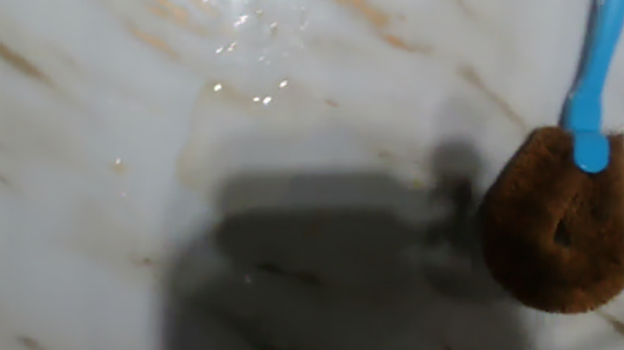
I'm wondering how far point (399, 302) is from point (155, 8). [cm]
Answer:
22.0 cm.
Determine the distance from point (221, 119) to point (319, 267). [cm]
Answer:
10.4 cm.
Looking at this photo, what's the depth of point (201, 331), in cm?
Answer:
42.6 cm.
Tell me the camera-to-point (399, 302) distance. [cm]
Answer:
43.6 cm.
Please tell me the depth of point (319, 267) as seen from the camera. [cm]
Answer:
42.7 cm.
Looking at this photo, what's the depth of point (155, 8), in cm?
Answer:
39.4 cm.
